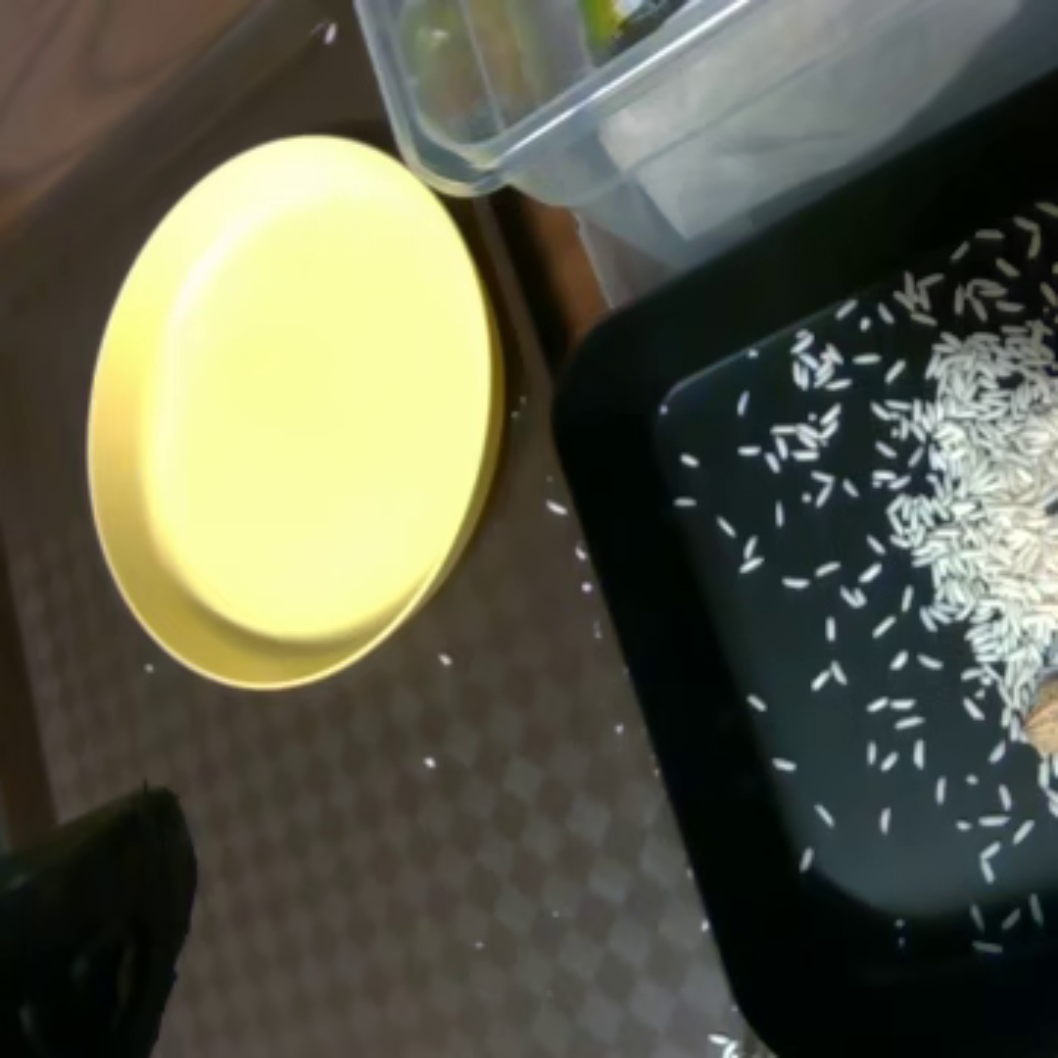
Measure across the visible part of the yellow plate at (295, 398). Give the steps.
Actual span ≈ 18.1 cm
Edges: (295, 139), (295, 683)
Span in pixels = 683 - 139 = 544 px
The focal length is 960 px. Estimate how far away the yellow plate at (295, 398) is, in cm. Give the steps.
Distance = focal length × actual span / span in pixels = 960 × 18.1 / 544 = 31.9 cm
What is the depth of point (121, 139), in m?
0.381
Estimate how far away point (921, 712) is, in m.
0.235
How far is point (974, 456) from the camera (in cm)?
23.2
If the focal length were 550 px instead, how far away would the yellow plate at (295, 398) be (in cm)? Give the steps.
Distance = focal length × actual span / span in pixels = 550 × 18.1 / 544 = 18.3 cm
